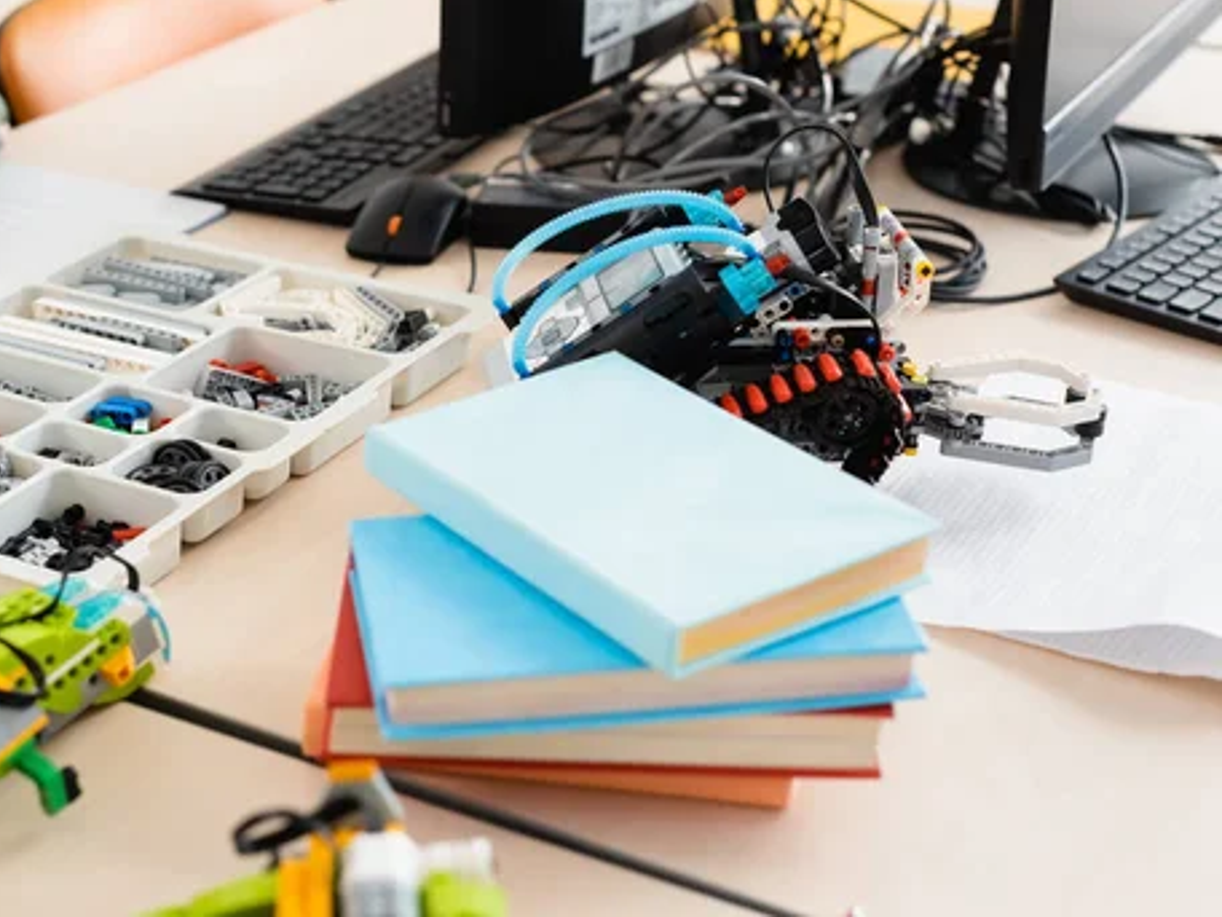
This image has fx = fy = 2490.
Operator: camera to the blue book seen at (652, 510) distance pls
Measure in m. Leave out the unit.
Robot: 0.954
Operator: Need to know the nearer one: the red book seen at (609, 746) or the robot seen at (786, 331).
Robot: red book
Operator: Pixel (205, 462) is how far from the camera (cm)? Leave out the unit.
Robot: 111.5
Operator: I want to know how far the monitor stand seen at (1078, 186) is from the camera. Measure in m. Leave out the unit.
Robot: 1.458
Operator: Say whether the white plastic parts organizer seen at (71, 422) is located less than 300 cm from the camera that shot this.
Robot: yes
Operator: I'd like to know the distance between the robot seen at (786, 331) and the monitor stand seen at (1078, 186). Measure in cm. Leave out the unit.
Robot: 45.1
